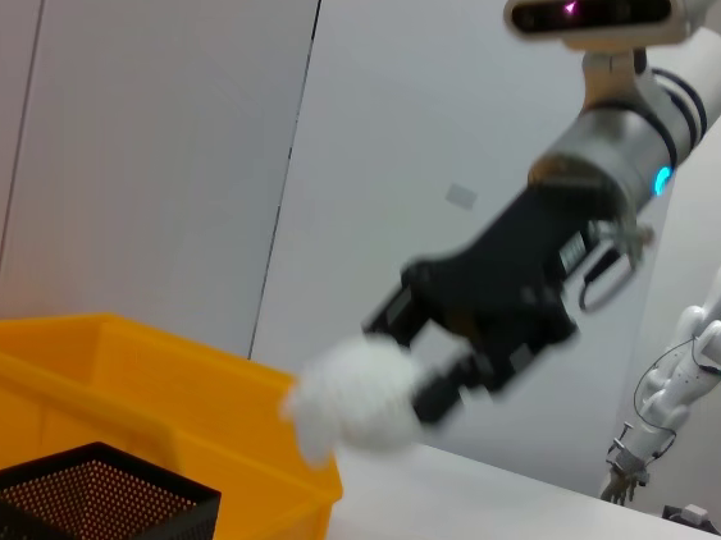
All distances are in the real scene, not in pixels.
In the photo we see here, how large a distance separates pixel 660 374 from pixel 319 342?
1.503 m

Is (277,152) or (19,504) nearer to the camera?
(19,504)

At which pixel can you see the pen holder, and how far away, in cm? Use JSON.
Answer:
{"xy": [90, 511], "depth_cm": 35.8}

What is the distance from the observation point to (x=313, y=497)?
1.561 feet

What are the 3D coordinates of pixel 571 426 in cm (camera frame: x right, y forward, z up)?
(21.6, 80.4, -16.1)

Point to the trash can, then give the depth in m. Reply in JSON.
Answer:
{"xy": [115, 378], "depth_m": 0.557}

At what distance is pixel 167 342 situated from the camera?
21.41 inches

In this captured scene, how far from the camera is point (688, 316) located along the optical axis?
2.165 metres

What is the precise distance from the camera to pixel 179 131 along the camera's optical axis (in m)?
0.648

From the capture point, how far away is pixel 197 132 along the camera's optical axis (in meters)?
0.675

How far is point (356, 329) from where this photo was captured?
0.857 m

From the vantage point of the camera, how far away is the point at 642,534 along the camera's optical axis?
27.40 inches

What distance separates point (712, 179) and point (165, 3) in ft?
7.457

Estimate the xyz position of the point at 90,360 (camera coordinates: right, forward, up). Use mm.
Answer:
(-192, 560, -64)

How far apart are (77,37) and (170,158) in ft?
0.486

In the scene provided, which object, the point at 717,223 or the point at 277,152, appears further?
the point at 717,223

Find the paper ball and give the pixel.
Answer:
[351,396]

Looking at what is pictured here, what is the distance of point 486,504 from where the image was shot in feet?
2.244

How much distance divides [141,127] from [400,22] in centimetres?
34.2

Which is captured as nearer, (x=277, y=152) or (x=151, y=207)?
(x=151, y=207)
